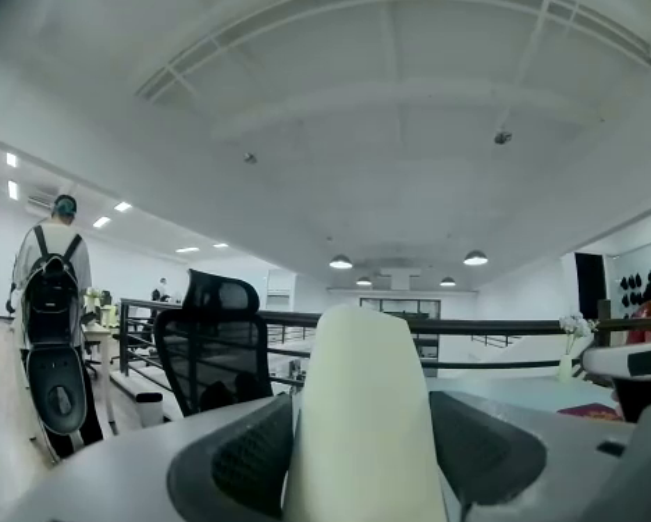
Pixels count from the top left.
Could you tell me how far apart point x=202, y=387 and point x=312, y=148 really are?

322 centimeters

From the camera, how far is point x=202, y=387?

55 centimeters

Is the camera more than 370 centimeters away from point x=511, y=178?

Nope

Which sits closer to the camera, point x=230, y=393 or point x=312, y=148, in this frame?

Point x=230, y=393

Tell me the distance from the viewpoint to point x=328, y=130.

272 centimeters

